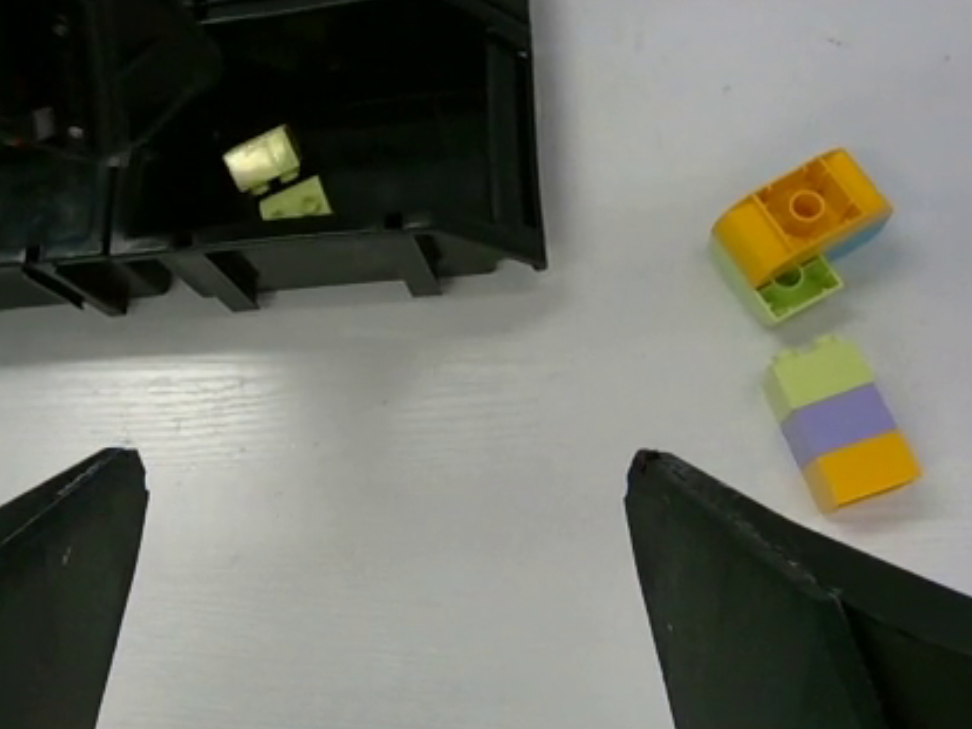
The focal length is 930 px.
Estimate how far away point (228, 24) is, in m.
0.410
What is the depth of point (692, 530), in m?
0.116
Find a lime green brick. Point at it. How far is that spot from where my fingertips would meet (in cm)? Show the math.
Where the fingertips would meet: at (381, 470), depth ≈ 14.9 cm
Lime green brick: at (823, 369), depth ≈ 34.9 cm
Forward = object depth − fingertip depth = 34.9 − 14.9 = 20.0 cm
Right of the fingertips ≈ 16.8 cm
Down from the fingertips ≈ -1.0 cm
Distance = √(forward² + right² + down²) = √(20.0² + 16.8² + (-1.0)²) = 26.1 cm
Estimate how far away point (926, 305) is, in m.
0.377
